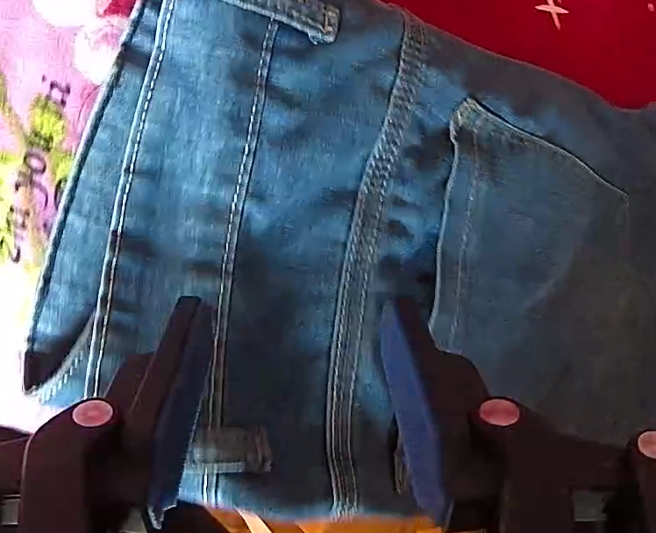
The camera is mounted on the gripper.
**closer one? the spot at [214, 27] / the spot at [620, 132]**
The spot at [214, 27] is nearer the lens.

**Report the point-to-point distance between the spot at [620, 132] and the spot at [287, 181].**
Best guess: 20.7 cm.

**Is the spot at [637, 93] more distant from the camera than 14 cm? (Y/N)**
Y.

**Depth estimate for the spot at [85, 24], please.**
Roughly 15.3 cm from the viewpoint.

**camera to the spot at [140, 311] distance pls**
14.6 cm from the camera.

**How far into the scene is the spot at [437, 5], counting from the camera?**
Roughly 22.6 cm.

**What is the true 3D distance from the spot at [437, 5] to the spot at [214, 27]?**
Roughly 12.5 cm.

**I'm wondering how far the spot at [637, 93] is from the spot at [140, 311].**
I get 34.5 cm.

